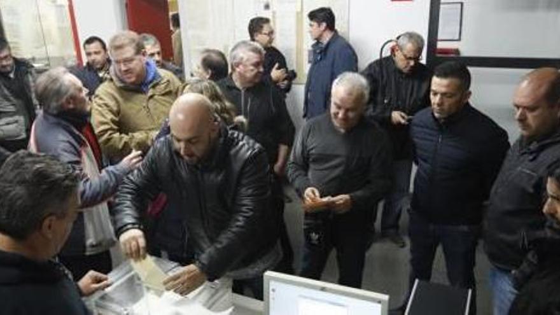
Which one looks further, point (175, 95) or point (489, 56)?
point (489, 56)

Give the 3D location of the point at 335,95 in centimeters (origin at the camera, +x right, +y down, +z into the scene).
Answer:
(27, -30, 221)

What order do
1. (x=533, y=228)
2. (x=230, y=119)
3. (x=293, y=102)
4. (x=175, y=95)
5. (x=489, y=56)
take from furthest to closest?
(x=293, y=102) → (x=489, y=56) → (x=175, y=95) → (x=230, y=119) → (x=533, y=228)

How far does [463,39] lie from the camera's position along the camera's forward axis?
370cm

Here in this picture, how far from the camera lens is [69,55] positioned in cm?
502

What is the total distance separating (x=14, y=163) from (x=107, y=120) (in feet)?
4.01

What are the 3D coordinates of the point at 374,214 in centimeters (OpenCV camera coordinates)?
(51, 30, 244)

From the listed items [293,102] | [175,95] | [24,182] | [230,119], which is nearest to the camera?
[24,182]

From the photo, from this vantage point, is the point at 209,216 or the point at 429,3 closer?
the point at 209,216

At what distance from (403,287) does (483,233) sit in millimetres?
1121

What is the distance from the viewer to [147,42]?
3797 millimetres

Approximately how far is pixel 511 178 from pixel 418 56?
160 cm

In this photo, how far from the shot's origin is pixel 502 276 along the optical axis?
6.43 ft

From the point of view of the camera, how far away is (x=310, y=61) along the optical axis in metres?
4.45

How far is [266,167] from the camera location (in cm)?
186

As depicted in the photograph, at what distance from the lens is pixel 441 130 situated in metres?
2.25

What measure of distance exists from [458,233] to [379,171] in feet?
1.68

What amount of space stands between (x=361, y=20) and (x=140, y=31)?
2509mm

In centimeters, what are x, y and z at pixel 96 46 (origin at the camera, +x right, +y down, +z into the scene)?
(-157, -95, 389)

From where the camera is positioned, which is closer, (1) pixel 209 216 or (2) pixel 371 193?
(1) pixel 209 216

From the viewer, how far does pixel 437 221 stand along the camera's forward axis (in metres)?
2.34

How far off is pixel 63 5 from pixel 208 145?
404 cm

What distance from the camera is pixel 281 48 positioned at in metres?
4.56
